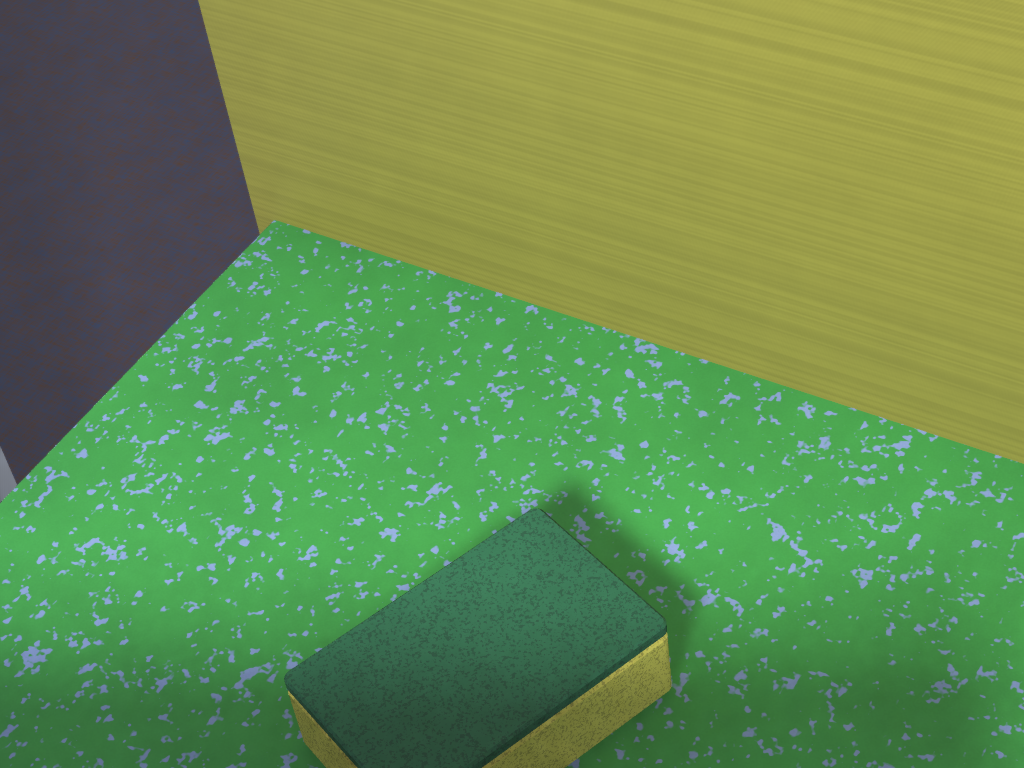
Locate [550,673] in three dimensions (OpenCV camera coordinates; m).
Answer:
(0.013, 0.098, 0.650)

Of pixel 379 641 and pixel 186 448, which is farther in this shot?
pixel 186 448

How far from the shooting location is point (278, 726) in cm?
69.5

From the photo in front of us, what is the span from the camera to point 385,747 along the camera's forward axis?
0.64m

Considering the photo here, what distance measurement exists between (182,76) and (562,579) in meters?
1.62

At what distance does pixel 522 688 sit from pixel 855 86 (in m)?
0.24

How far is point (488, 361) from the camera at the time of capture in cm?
81.7

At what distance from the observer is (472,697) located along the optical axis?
0.65m

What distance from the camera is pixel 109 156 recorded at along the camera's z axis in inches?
82.71

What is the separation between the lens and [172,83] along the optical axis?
2186 millimetres

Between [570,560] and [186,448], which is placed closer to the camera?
[570,560]

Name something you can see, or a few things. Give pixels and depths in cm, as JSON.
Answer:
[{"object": "sponge", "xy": [488, 662], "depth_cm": 65.6}]

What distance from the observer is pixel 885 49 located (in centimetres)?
64.7

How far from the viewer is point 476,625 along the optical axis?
0.67m

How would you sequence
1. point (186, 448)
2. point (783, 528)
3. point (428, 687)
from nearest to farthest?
point (428, 687), point (783, 528), point (186, 448)

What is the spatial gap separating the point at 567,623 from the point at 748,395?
0.17 metres

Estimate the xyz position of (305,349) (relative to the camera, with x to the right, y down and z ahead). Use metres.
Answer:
(-0.090, -0.015, 0.835)

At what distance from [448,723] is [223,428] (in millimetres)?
215
